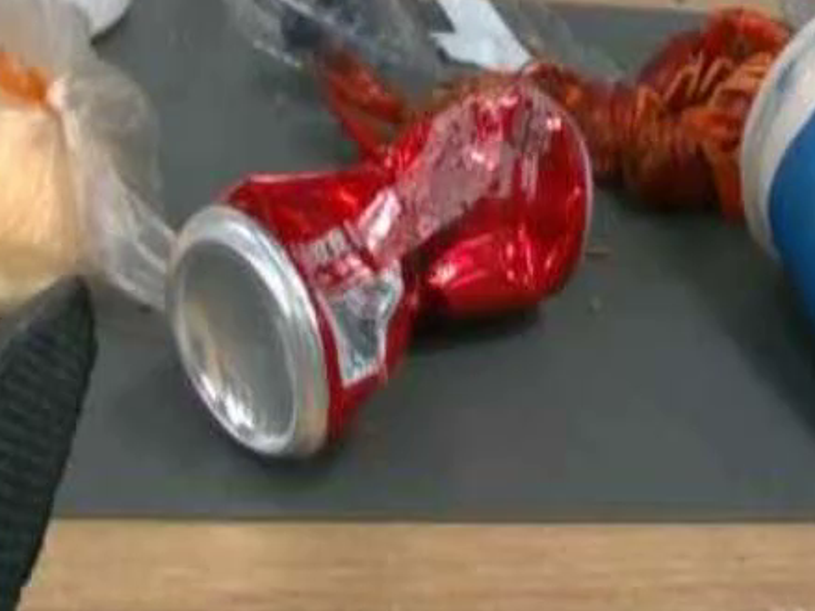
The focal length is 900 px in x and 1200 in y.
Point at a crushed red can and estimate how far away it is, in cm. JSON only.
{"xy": [305, 281], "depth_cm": 22.2}
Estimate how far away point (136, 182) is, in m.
0.30
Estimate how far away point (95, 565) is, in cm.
21.7
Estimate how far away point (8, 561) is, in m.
0.09
